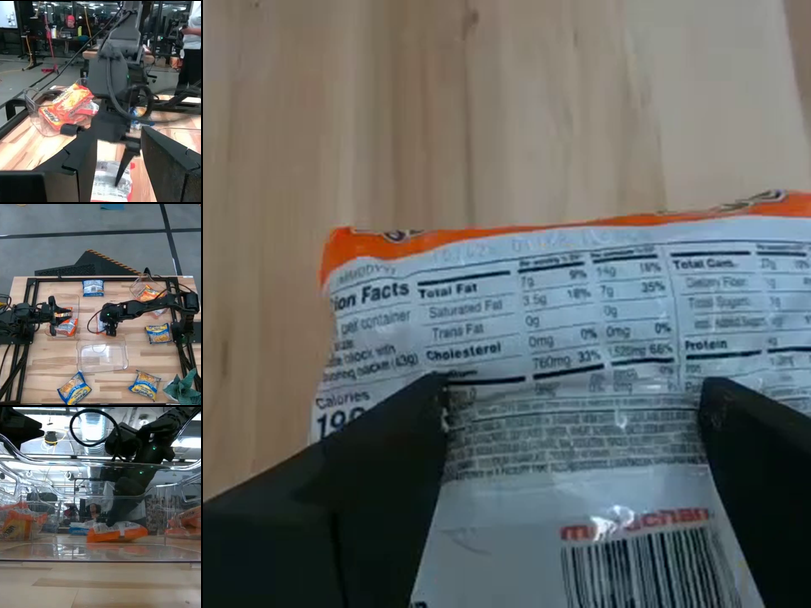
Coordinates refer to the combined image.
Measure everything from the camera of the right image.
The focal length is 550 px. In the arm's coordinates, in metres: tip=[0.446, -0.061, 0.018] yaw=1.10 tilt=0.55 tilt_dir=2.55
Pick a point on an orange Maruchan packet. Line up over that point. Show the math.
Orange Maruchan packet: at (589, 338)
Going straight down, the gripper lands at: (581, 402)
Gap right in the image ~ 0.001 m
Gap up in the image ~ 0.012 m
Image right, in the arm's axes = (cos(yaw), sin(yaw)) = (cos(1.10), sin(1.10)) = (0.454, 0.891)
Image up, in the arm's axes = (-sin(yaw), cos(yaw)) = (-0.891, 0.454)
Move = gap right * image right + gap up * image up = 0.001 * (0.454, 0.891) + 0.012 * (-0.891, 0.454) = (-0.010, 0.006) m
New position = tip + move = (0.446, -0.061) + (-0.010, 0.006) = (0.436, -0.055) m
Length of the move = sqrt((-0.010)**2 + 0.006**2) = 0.012 m
Lined up to begin with (within 0.02 m)? 0.012 < 0.02, so yes
